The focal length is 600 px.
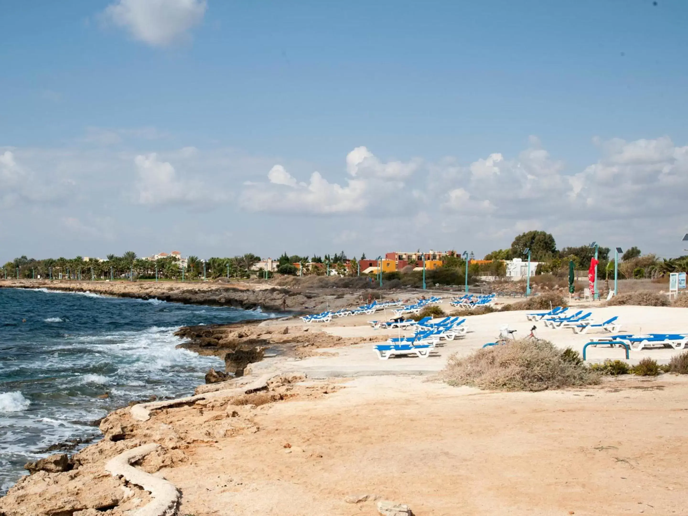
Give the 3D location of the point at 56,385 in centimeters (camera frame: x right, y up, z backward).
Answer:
(-789, -350, -1633)

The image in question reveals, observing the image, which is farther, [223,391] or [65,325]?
[65,325]

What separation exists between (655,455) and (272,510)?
14.7ft

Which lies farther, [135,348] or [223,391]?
[135,348]

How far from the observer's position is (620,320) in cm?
2161

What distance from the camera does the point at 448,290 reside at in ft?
187

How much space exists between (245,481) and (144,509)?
4.25 feet

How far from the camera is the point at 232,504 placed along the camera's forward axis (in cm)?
625

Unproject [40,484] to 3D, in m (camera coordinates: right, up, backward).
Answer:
(-3.88, -2.90, -7.62)

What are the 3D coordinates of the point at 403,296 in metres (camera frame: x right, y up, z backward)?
(5.00, -3.26, -49.94)

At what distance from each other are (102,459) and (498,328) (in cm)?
1638

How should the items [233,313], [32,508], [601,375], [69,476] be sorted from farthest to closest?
[233,313]
[601,375]
[69,476]
[32,508]

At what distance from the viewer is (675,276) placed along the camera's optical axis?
92.9 ft

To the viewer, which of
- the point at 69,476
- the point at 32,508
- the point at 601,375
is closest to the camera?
the point at 32,508

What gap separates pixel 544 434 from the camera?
8.09 meters

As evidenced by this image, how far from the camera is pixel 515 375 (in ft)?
36.6

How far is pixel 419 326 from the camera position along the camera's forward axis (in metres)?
21.4

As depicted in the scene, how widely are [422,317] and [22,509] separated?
22.9m

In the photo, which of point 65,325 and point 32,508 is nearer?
point 32,508

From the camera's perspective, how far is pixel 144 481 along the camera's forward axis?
6.97 meters

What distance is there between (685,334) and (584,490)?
12.1m

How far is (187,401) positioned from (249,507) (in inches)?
240

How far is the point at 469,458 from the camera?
727cm
